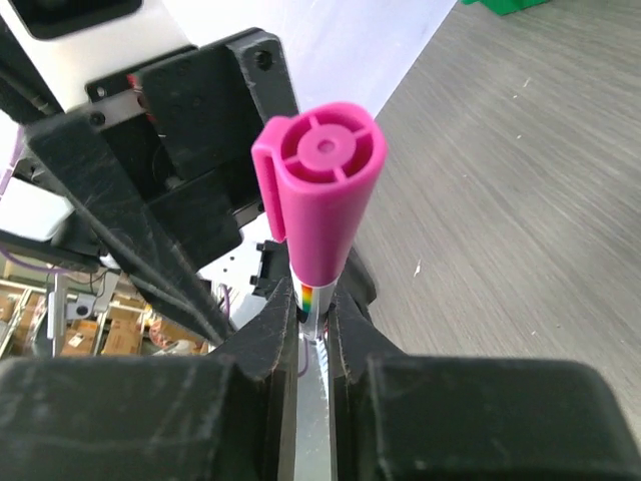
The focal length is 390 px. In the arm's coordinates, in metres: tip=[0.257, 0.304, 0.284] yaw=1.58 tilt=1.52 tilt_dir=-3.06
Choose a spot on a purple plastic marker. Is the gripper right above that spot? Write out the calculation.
Purple plastic marker: pixel (318, 159)
Where the gripper would land: (624, 391)
Error right in the image ≈ 0.079 m (measured in the arm's xy plane; from this camera angle, the point appears left of the landing spot)
Error up in the image ≈ -0.031 m (measured in the arm's xy plane; from this camera angle, the point appears above the landing spot)
Image right, in the arm's axes = (cos(yaw), sin(yaw)) = (cos(1.58), sin(1.58)) = (-0.009, 1.000)
Image up, in the arm's axes = (-sin(yaw), cos(yaw)) = (-1.000, -0.009)
Move = error right · image right + error up · image up = 0.079 · (-0.009, 1.000) + (-0.031) · (-1.000, -0.009) = (0.030, 0.079) m
Target = tip + move = (0.257, 0.304) + (0.030, 0.079) = (0.287, 0.383) m
Length of the move = √(0.030² + 0.079²) = 0.085 m
Lined up (within 0.02 m)? 0.085 ≥ 0.02, so no
